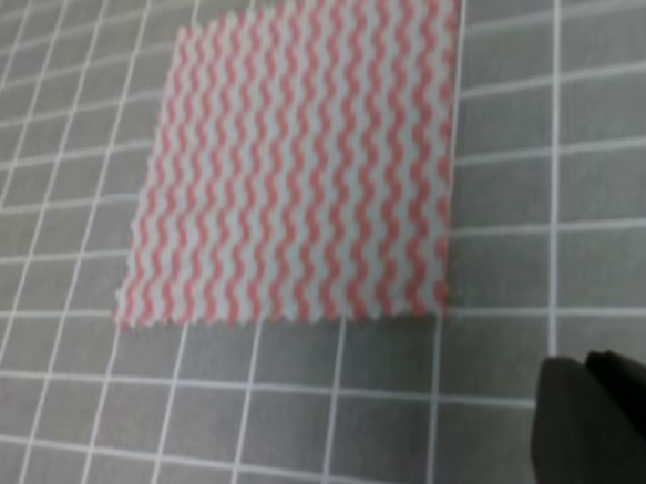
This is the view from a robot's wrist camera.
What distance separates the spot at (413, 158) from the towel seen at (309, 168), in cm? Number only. 5.9
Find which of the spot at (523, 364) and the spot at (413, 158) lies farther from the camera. spot at (413, 158)
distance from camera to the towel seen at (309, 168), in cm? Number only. 36.4
